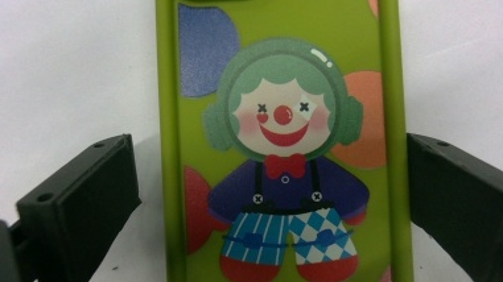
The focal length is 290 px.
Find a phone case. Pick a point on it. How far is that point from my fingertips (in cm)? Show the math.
Where the fingertips would meet: at (267, 144), depth ≈ 11.4 cm
Phone case: at (283, 112), depth ≈ 8.3 cm
Forward = object depth − fingertip depth = 8.3 − 11.4 = -3.1 cm
Right of the fingertips ≈ 0.2 cm
Down from the fingertips ≈ -1.1 cm
Distance = √(forward² + right² + down²) = √((-3.1)² + 0.2² + (-1.1)²) = 3.3 cm
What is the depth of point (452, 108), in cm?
10.1
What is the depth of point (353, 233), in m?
0.09
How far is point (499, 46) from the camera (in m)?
0.10
